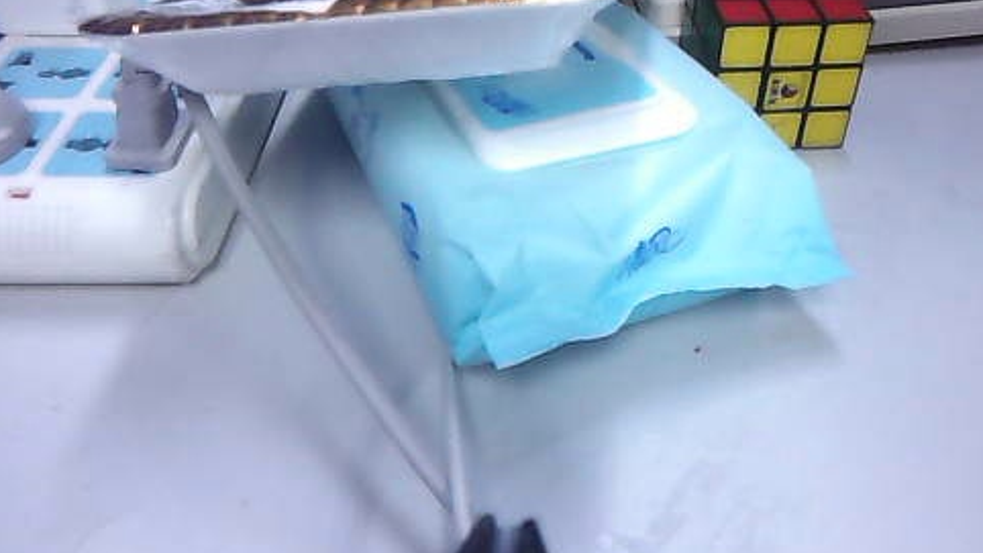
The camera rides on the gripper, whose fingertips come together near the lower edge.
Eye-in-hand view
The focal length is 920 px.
What side-to-side motion aligns the claw with the power strip at (49, 72)? Give it in inches. 7.3 inches left
What is the distance between the camera and the power strip at (49, 72)? Give it in inches. 12.9 inches
